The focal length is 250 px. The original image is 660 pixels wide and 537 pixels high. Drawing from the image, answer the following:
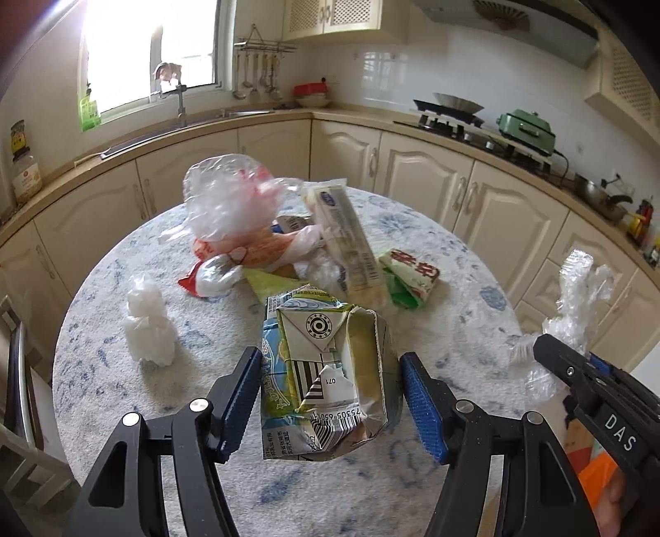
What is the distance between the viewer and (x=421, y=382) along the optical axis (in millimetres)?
87

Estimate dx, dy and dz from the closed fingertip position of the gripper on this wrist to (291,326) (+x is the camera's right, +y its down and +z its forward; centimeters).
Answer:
(-1.6, -1.9, -2.5)

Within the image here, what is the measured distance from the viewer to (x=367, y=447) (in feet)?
0.467

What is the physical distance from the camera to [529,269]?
746 mm

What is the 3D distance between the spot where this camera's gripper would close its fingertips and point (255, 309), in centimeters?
11.6

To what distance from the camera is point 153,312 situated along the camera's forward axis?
158 millimetres

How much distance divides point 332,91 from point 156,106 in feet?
3.722

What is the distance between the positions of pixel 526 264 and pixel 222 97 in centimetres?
168.5

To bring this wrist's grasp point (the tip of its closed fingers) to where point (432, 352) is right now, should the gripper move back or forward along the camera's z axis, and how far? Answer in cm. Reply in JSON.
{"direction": "forward", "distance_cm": 7.0}

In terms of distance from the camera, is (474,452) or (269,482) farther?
(269,482)

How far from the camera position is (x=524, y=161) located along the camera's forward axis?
0.738 m

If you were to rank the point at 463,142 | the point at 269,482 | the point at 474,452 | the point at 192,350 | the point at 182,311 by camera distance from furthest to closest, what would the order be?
1. the point at 463,142
2. the point at 182,311
3. the point at 192,350
4. the point at 269,482
5. the point at 474,452

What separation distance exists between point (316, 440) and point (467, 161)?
36.90 inches

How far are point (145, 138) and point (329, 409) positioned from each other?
115.3 centimetres

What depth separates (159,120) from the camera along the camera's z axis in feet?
2.828

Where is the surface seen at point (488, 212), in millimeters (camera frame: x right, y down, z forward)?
(566, -274, 766)

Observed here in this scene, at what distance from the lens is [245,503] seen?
0.108m

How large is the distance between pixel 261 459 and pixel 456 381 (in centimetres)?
15.6

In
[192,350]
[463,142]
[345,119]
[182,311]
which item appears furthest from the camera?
[345,119]

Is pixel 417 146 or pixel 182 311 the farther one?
pixel 417 146

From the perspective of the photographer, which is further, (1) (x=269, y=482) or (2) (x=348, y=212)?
(2) (x=348, y=212)

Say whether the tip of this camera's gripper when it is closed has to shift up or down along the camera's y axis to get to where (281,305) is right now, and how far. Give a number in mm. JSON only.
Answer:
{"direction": "up", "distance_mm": 28}

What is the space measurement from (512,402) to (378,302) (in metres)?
0.150

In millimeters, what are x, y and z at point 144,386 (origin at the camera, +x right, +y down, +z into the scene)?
(-147, 76, 154)

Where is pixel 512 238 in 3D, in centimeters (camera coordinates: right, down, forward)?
(65.8, -18.2, 74.5)

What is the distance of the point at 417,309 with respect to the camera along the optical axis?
0.235 meters

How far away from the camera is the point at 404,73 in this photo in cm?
103.7
